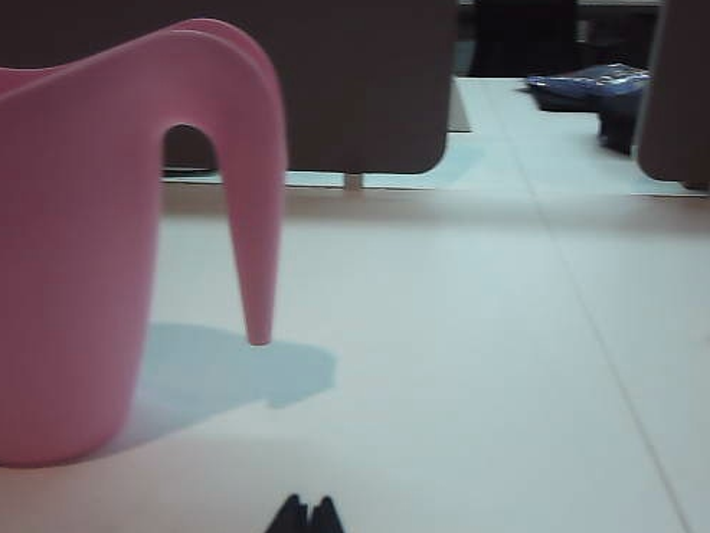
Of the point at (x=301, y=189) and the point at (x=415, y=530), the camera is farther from the point at (x=301, y=189).
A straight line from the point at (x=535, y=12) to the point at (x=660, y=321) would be 252.0 cm long.
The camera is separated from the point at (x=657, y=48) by 64.0 cm.
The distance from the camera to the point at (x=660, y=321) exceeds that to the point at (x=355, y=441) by 11.7 cm.
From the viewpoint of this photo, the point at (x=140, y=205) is 27.2 cm away.
